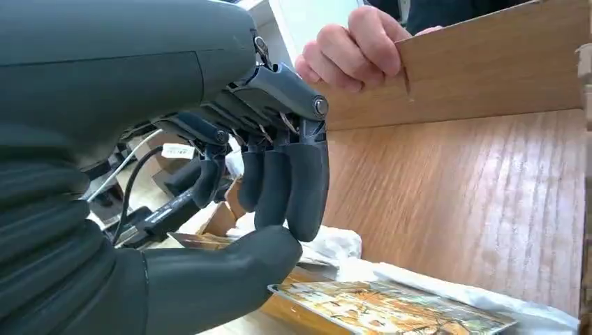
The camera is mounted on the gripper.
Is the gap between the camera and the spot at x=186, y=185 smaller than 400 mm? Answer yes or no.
no
